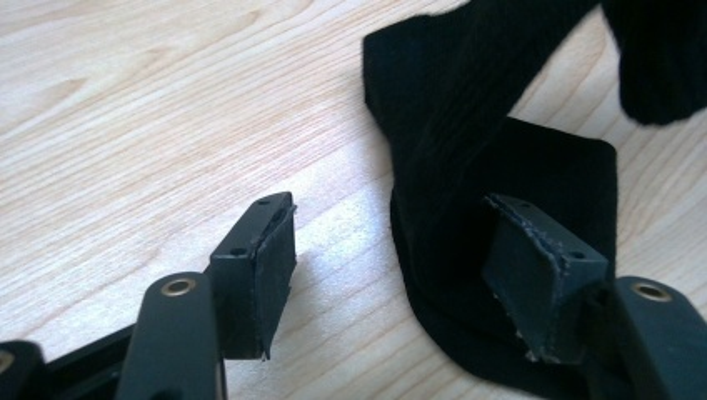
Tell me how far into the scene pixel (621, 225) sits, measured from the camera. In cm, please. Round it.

11cm

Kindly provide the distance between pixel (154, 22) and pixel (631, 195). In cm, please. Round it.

22cm

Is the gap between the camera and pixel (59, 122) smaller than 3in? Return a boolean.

false

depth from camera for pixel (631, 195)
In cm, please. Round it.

12cm

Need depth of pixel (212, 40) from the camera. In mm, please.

166mm

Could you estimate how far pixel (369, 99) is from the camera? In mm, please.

141mm

